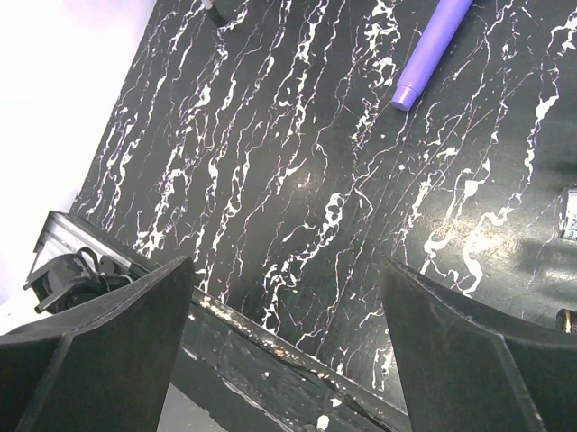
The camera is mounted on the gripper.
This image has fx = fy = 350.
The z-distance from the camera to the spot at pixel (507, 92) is 0.386 m.
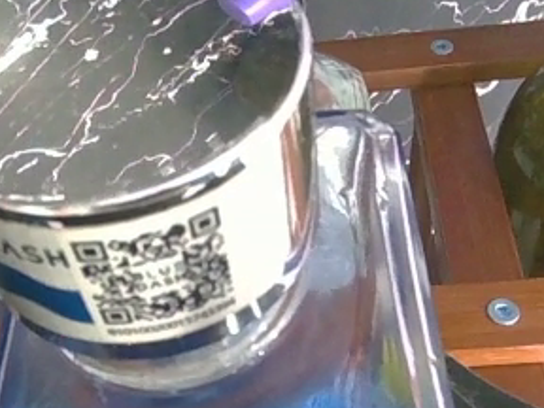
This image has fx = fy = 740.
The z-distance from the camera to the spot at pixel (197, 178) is 0.059 m.
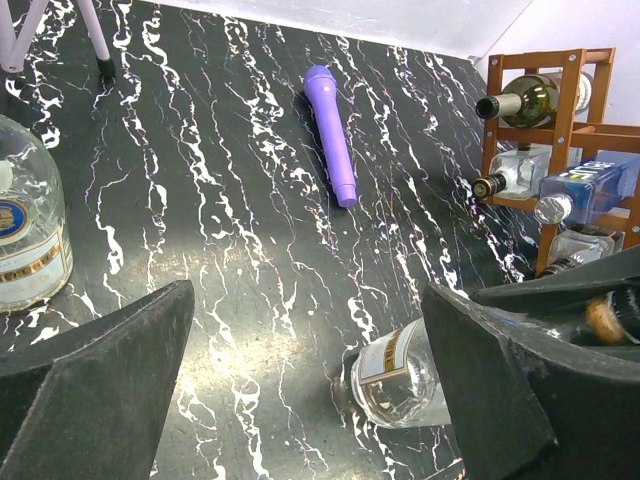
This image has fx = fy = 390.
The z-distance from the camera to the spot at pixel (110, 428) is 0.088 m.
